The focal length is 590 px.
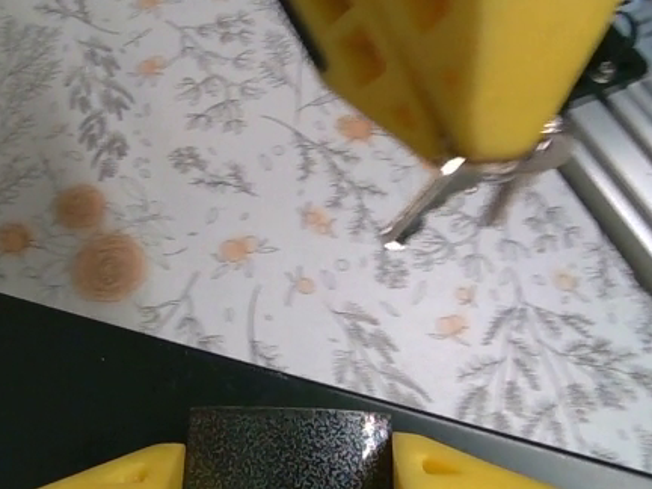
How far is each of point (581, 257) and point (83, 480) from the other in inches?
12.01

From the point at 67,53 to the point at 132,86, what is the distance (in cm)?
5.2

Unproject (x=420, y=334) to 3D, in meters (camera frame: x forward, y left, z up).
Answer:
(0.298, -0.046, -0.045)

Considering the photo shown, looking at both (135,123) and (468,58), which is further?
(135,123)

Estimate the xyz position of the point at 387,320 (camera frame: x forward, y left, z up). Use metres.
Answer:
(0.299, -0.030, -0.038)

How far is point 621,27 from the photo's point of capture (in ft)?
1.307

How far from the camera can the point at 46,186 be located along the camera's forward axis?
1.032ft

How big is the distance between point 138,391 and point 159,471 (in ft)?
0.101

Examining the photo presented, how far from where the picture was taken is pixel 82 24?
1.218 ft

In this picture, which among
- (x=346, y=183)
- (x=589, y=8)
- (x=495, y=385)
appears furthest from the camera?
(x=346, y=183)

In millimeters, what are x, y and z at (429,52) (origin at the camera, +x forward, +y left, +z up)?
(97, -17, 31)

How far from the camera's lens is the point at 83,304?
0.287 metres

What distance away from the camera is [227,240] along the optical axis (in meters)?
0.311

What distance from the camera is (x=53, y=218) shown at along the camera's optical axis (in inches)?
12.06

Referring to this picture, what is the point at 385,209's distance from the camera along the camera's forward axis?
32.9 cm

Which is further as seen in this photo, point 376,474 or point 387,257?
point 387,257

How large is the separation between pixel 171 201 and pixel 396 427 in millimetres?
242

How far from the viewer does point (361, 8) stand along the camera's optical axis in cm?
10.5

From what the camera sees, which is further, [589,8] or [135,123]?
[135,123]

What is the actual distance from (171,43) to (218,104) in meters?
0.060

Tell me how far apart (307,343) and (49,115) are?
0.205 m

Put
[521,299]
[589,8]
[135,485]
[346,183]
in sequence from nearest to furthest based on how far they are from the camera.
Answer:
[135,485] → [589,8] → [521,299] → [346,183]

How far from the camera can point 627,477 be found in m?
0.104
